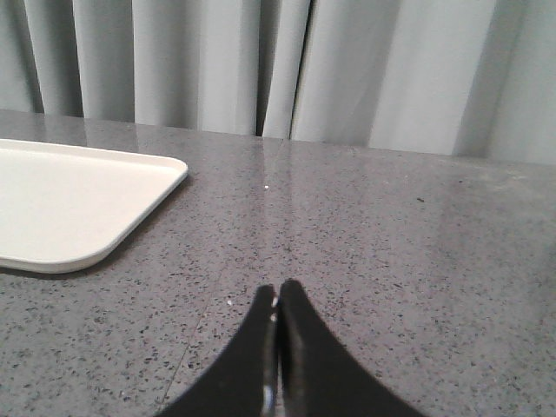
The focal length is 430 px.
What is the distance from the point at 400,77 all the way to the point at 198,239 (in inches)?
16.85

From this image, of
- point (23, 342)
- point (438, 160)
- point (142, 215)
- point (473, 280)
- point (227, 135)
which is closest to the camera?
point (23, 342)

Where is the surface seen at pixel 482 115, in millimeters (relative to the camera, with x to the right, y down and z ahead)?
(296, -119, 615)

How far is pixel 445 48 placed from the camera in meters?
0.582

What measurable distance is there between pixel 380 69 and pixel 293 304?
59.1 centimetres

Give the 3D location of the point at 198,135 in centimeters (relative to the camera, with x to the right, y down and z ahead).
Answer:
(-11.2, -9.2, 62.4)

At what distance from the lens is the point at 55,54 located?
25.92 inches

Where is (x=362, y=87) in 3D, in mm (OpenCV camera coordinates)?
(130, -165, 638)

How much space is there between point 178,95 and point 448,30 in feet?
1.307

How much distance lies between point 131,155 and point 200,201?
118 millimetres

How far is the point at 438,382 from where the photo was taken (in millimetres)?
222

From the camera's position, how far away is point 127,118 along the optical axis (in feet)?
2.319

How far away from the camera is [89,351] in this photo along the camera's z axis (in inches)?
8.84

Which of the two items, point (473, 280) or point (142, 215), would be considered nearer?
point (473, 280)

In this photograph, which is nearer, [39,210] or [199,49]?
[39,210]

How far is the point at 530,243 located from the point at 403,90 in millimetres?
323

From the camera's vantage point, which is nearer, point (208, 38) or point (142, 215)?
point (142, 215)

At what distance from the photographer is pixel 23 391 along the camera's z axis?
0.652 ft

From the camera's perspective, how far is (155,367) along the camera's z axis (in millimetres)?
217

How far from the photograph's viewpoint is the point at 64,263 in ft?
0.909

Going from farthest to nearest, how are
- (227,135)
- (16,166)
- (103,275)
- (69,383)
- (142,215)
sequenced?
(227,135) → (16,166) → (142,215) → (103,275) → (69,383)

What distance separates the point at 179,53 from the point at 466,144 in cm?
44.5

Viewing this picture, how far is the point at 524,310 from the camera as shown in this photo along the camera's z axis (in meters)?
0.285
